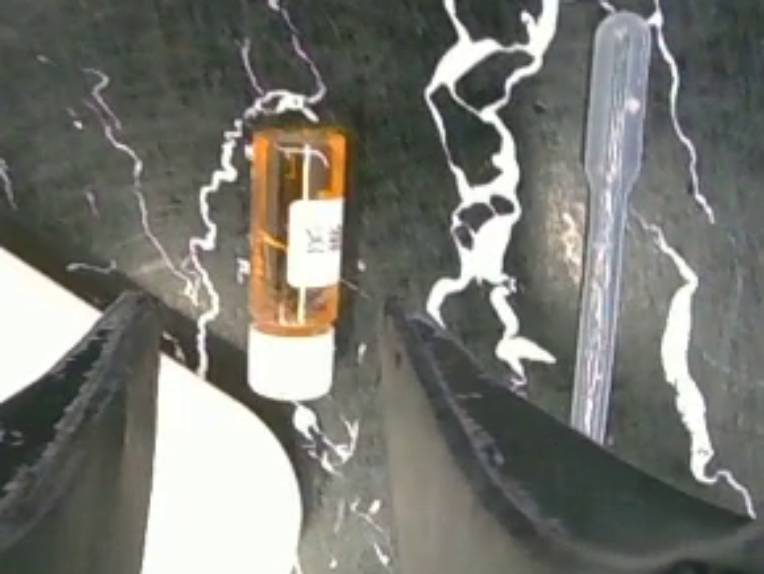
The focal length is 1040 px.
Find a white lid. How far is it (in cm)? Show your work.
Pixel: (288, 367)
Endpoints: (248, 365), (330, 365)
Span in the image = 330 − 248 = 82 px
Actual span ≈ 1.9 cm
Depth = focal length × actual span ÷ span in the image = 1040 × 1.9 ÷ 82 = 24.1 cm
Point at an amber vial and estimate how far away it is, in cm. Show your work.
Pixel: (293, 156)
Endpoints: (288, 399), (300, 125)
Span in the image = √((300 − 288)² + (399 − 125)²) = 274 px
Actual span ≈ 6.5 cm
Depth = focal length × actual span ÷ span in the image = 1040 × 6.5 ÷ 274 = 24.7 cm
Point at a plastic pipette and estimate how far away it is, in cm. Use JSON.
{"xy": [623, 38], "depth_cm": 23.3}
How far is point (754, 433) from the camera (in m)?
0.243
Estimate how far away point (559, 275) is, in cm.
24.7
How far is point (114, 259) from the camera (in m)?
0.267
